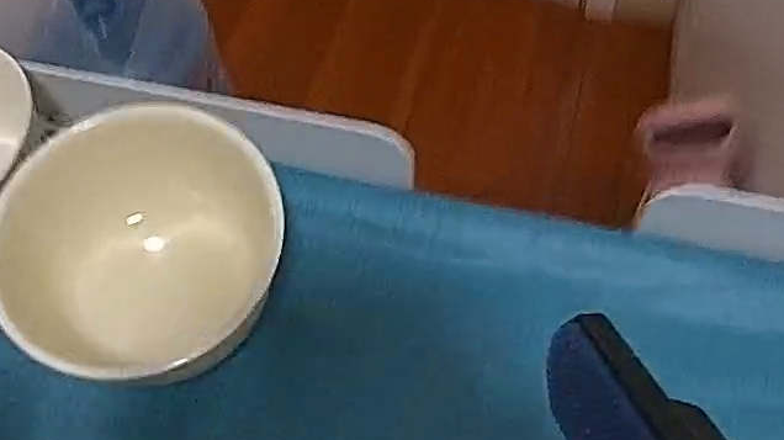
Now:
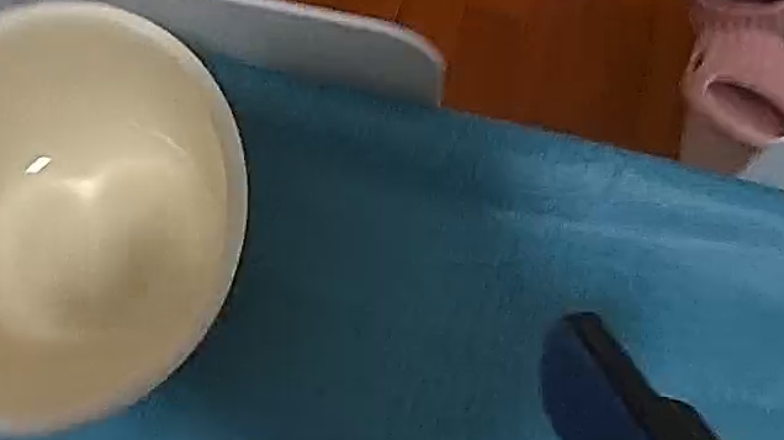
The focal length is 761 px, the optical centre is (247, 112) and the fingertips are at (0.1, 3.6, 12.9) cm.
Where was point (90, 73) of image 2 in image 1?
[173, 156]
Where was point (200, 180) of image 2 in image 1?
[247, 237]
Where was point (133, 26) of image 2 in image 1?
[209, 123]
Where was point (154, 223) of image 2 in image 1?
[208, 267]
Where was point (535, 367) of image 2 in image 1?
[540, 368]
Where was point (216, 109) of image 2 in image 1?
[266, 185]
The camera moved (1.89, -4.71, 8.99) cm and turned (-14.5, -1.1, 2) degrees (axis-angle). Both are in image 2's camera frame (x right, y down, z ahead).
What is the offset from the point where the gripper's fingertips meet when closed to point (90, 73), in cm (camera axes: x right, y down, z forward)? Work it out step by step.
Same point in image 1: (173, 156)
Lens distortion: small
Without the rotation = (173, 156) rotated by (14.5, 1.1, -2) degrees = (185, -36)
Disparity in y = -36 - 73 = -109 px
Pixels from centre = -36 - 112 = -148 px
Depth = (focal length * move down - pixels from centre * move ahead) / disparity = (761 * (-4.71) - (-148) * 8.99) / (-109) = (-3584.31 - (-1330.52)) / (-109) = -2253.79 / (-109) = 20.7 cm
Right of the camera = (x - centre x) * depth / focal length = (90 - 247) * 20.7 / 761 = -4.3 cm
Down from the camera = (y - centre y) * depth / focal length = (73 - 112) * 20.7 / 761 = -1.1 cm
Offset = (right, down, depth) - fingertips = (-4.3, -1.1, 20.7) - (0.1, 3.6, 12.9) = (-4.4, -4.7, 7.8) cm
Would closing now pinch that exact spot? no
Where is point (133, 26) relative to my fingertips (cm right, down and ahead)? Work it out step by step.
Same point in image 1: (209, 123)
Lens distortion: small
Without the rotation = (209, 123) rotated by (14.5, 1.1, -2) degrees = (220, -72)
Disparity in y = -72 - 26 = -98 px
Pixels from centre = -72 - 112 = -184 px
Depth = (focal length * move down - pixels from centre * move ahead) / disparity = (761 * (-4.71) - (-184) * 8.99) / (-98) = (-3584.31 - (-1654.16)) / (-98) = -1930.15 / (-98) = 19.7 cm
Right of the camera = (x - centre x) * depth / focal length = (133 - 247) * 19.7 / 761 = -3.0 cm
Down from the camera = (y - centre y) * depth / focal length = (26 - 112) * 19.7 / 761 = -2.2 cm
Offset = (right, down, depth) - fingertips = (-3.0, -2.2, 19.7) - (0.1, 3.6, 12.9) = (-3.1, -5.8, 6.8) cm
Would closing now pinch that exact spot? no
